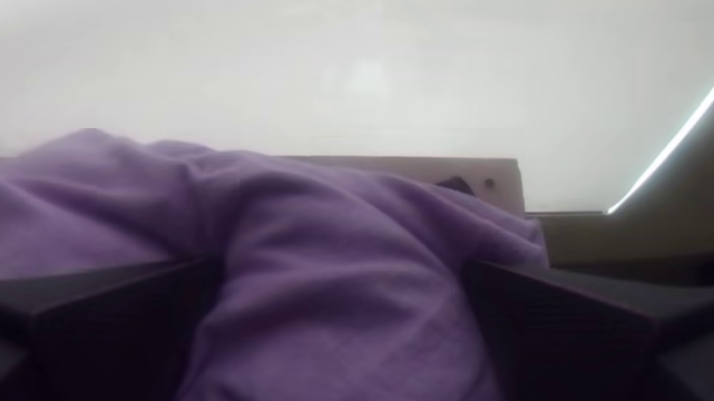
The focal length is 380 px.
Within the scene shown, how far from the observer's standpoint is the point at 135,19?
0.294 m

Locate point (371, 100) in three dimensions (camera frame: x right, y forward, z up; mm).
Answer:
(15, 377, 100)

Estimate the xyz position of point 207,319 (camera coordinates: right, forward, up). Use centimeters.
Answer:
(-3.6, 8.6, -3.0)

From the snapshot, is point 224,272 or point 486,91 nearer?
point 224,272

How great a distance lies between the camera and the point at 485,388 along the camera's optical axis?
84mm

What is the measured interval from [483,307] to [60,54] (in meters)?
0.493

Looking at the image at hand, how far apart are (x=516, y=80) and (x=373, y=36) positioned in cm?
14.7

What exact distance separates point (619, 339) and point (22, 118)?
585mm

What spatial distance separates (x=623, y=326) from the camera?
0.048 meters

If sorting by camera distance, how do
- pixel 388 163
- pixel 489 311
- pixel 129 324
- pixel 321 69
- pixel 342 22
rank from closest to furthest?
pixel 129 324, pixel 489 311, pixel 388 163, pixel 342 22, pixel 321 69

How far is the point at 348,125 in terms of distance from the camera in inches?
15.25

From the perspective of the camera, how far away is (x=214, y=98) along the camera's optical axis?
0.346 metres

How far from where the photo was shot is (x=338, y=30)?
30.7cm

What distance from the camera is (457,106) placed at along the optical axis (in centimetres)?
37.6

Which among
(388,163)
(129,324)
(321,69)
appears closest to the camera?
(129,324)

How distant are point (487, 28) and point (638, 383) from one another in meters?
0.309

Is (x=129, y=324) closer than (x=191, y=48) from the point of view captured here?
Yes

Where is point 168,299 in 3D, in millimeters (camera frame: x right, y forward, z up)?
(-39, 72, -21)

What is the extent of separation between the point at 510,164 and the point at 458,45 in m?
0.133

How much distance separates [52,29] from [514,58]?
0.492 meters

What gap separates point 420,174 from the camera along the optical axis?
0.239 meters

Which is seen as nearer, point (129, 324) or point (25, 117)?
point (129, 324)

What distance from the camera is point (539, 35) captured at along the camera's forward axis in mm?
284
